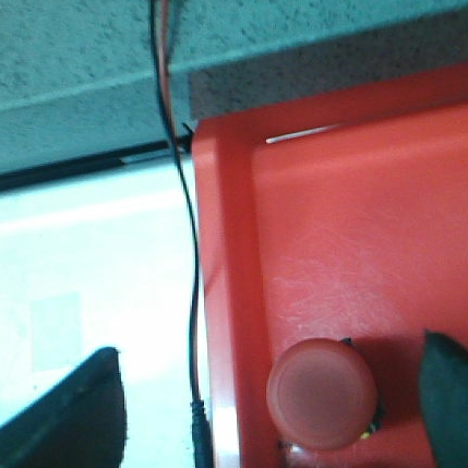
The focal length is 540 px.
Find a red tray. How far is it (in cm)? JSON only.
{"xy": [444, 215], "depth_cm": 26.4}
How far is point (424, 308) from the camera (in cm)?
25.6
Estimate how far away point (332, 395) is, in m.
0.185
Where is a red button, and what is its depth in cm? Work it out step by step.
Position in the image: (320, 392)
Endpoints: (266, 394), (378, 394)
Size in the image = 378 - 266 = 112 px
Physical size ≈ 3.9 cm
Distance = focal length * physical size / size in the image = 540 * 3.9 / 112 = 18.8 cm
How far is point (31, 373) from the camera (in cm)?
30.0
